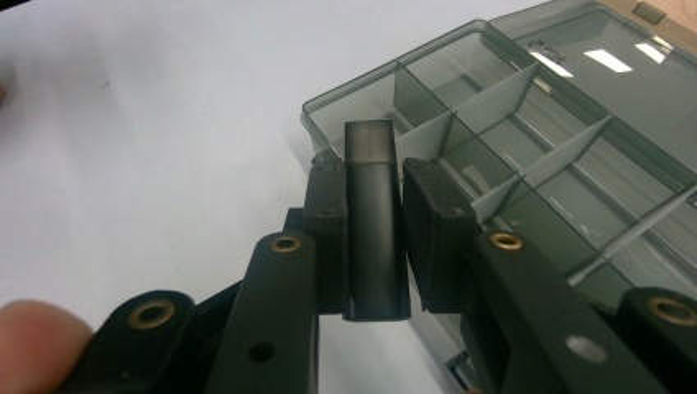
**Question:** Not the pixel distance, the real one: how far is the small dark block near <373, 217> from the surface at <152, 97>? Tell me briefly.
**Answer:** Straight line: 23.4 cm.

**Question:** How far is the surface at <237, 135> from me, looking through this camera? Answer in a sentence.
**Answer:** The depth is 24.0 cm.

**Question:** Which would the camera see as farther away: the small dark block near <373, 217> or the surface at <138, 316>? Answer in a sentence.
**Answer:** The small dark block near <373, 217> is the farther one.

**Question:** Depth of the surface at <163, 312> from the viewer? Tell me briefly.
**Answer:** 6.2 cm or so.

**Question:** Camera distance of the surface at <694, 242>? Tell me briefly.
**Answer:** 18.5 cm, roughly.

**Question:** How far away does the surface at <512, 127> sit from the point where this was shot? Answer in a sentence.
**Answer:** The depth is 22.8 cm.

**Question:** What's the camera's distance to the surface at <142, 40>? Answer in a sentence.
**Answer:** I'd estimate 29.5 cm.

